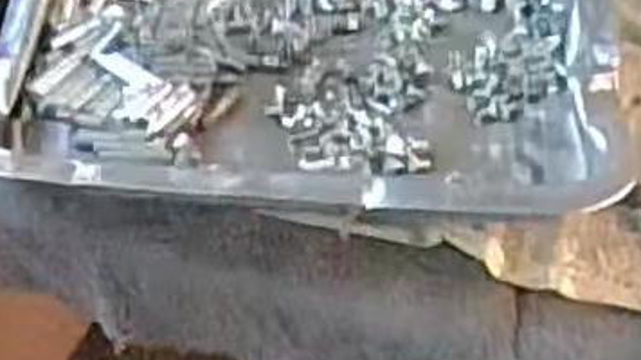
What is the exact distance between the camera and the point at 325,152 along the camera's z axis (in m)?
0.47

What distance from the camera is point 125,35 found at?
50.1 centimetres

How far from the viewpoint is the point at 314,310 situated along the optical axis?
42.6 centimetres

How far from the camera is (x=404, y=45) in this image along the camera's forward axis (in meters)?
0.51

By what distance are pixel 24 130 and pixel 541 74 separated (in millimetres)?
214

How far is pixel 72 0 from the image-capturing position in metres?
0.53

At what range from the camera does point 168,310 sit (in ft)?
1.47

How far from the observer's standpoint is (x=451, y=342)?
41.7cm

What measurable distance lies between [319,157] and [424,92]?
59 mm

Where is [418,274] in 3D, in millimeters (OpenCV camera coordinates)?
(36, 35, 432)

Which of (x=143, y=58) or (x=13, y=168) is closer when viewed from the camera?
(x=13, y=168)

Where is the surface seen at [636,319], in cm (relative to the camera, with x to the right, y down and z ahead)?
(11.1, 4.9, 41.9)

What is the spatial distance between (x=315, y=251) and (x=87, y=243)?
0.288 ft

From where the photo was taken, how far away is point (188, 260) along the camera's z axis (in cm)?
43.4

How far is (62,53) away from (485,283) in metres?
0.20

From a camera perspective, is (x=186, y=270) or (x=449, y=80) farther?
(x=449, y=80)

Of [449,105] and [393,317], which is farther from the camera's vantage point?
[449,105]

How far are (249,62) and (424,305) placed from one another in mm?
143

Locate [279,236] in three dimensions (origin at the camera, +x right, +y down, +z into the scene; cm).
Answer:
(-1.5, 2.1, 43.9)

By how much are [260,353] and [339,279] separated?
47 mm

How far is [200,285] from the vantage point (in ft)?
1.43
